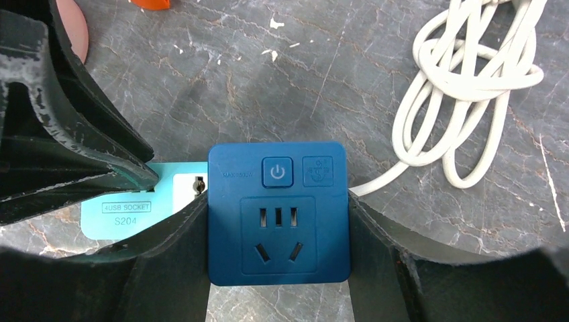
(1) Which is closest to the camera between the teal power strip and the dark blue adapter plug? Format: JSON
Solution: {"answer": "dark blue adapter plug"}
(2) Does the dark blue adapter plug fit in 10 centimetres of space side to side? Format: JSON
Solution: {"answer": true}
